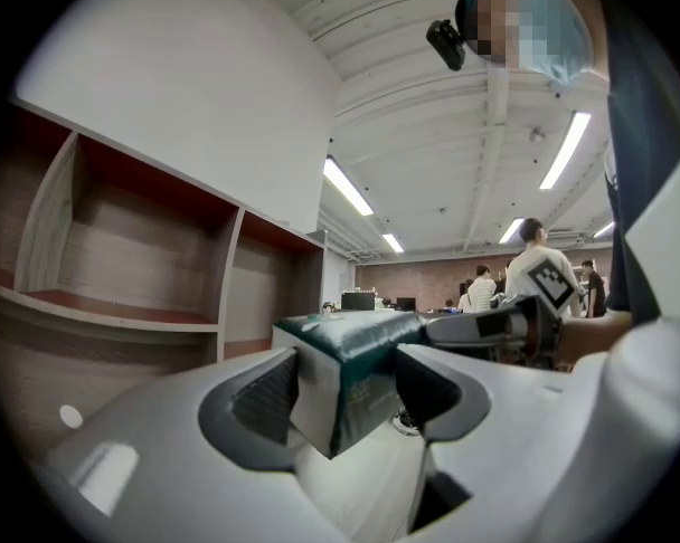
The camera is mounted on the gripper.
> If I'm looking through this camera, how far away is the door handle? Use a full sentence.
I don't see the door handle anywhere in the frame.
> If you measured from the camera, how much farther would pixel (x=435, y=248) be than the pack located at (x=355, y=364)? Use a full sentence.
Along the optical axis, pixel (x=435, y=248) is offset behind the pack located at (x=355, y=364) by 438.7 cm.
